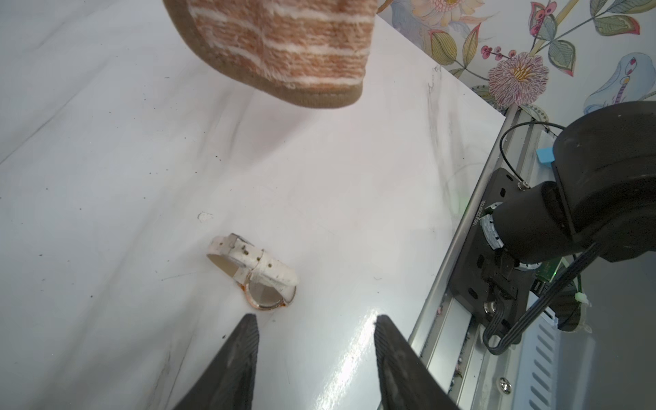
The forward offset of the cloth at (x=292, y=47) from the gripper's fingertips along the gripper's axis is 2.0in.
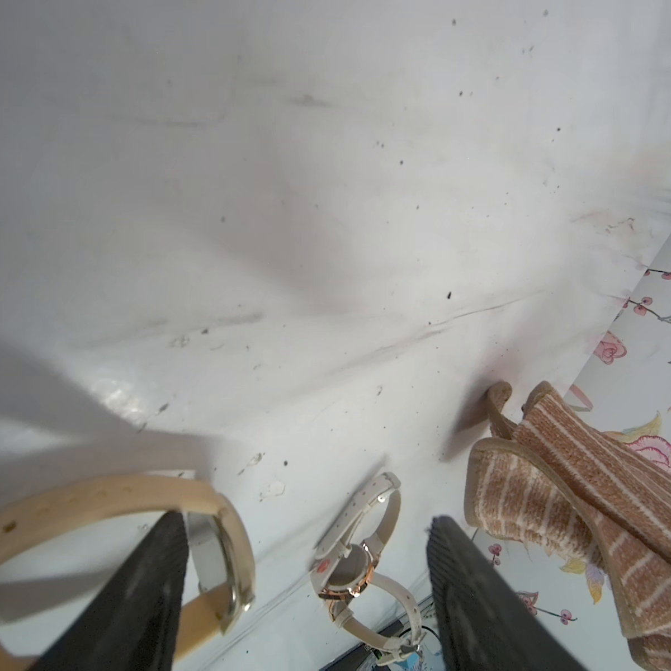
The forward offset of the cloth at (x=566, y=492) from the gripper's fingertips along the gripper's axis is 3.5in.
